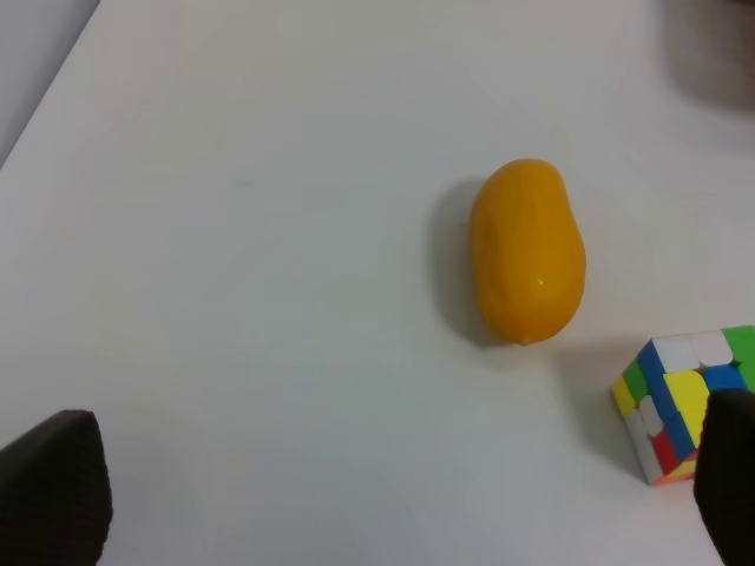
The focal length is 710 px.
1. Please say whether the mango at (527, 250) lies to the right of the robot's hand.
yes
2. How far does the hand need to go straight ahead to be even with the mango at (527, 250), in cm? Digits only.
14.3
